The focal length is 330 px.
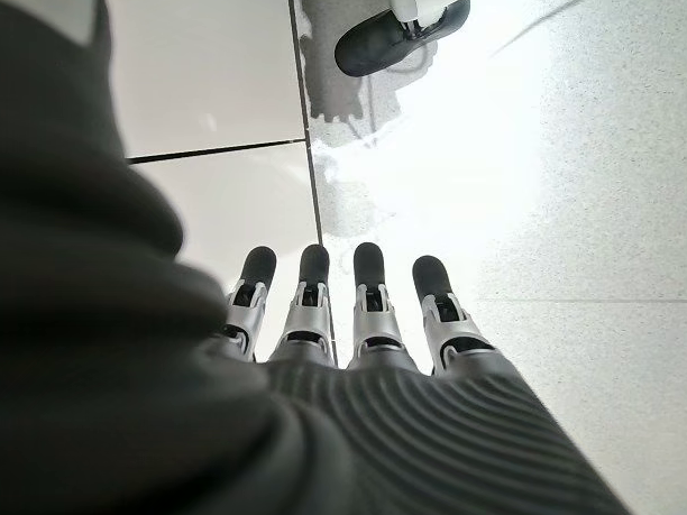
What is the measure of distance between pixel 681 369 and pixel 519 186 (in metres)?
0.401

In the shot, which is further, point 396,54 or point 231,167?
point 396,54

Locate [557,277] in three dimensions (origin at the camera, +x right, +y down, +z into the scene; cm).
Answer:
(32.7, 3.1, 55.0)

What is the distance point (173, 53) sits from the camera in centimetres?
23.7

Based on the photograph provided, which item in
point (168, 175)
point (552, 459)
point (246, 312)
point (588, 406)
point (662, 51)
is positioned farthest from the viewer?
point (588, 406)

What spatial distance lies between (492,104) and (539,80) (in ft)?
0.199

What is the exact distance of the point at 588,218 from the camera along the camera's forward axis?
51.4cm

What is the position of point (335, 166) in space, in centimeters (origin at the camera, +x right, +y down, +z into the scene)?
(-1.4, -14.1, 52.1)

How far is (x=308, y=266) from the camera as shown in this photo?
5.37 inches

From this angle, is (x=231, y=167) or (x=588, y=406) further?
(x=588, y=406)

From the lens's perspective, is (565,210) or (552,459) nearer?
(552,459)

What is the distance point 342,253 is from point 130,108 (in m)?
0.394

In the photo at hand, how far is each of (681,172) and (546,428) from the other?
0.597 meters

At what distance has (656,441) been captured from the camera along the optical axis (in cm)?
61.1

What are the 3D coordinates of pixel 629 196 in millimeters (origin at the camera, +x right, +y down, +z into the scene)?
(390, -83, 497)

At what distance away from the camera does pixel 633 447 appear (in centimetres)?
62.1

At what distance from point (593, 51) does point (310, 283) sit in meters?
0.534

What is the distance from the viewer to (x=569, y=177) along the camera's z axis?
0.500 meters

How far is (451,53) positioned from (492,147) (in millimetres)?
139

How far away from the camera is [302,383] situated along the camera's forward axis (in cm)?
6.6

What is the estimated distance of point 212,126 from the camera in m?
0.282

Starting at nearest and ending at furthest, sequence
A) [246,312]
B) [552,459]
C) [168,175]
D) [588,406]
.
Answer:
[552,459] → [246,312] → [168,175] → [588,406]

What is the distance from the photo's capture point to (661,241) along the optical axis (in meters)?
0.509
